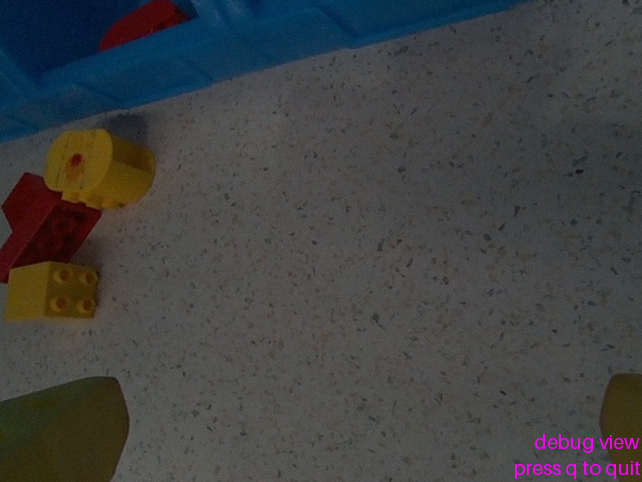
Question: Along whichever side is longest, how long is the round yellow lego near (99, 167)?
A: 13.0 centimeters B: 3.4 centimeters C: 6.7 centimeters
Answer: C

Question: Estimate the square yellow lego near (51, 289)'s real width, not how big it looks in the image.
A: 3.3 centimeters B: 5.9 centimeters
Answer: A

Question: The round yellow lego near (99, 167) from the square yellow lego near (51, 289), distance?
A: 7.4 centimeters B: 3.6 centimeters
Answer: A

